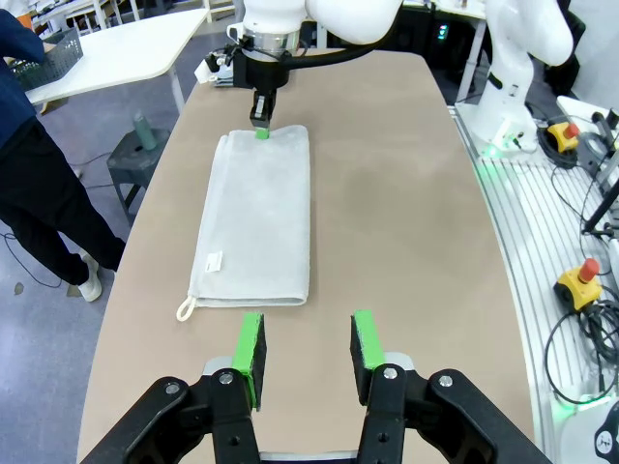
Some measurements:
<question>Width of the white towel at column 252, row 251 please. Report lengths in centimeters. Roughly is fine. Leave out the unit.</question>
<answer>17</answer>
